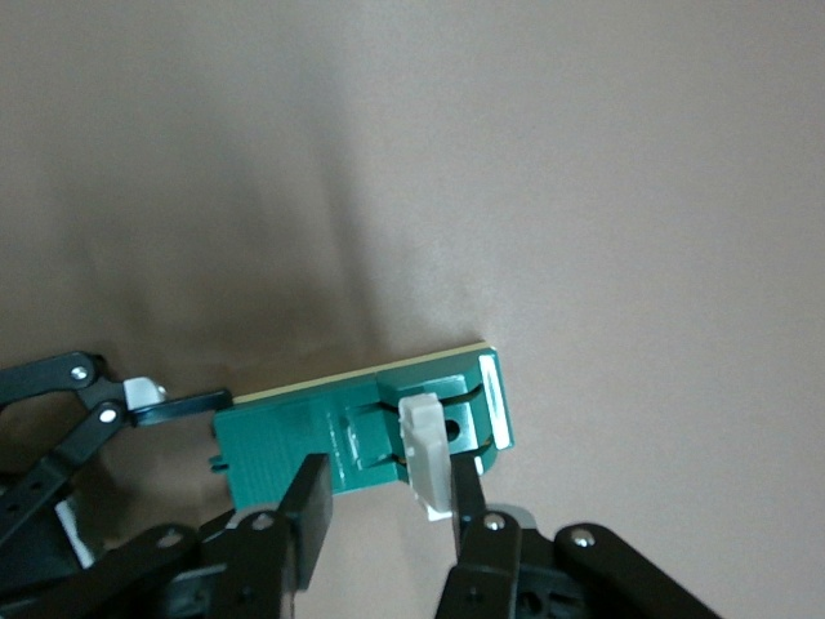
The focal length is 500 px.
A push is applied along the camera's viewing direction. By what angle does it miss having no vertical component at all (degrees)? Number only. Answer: 84
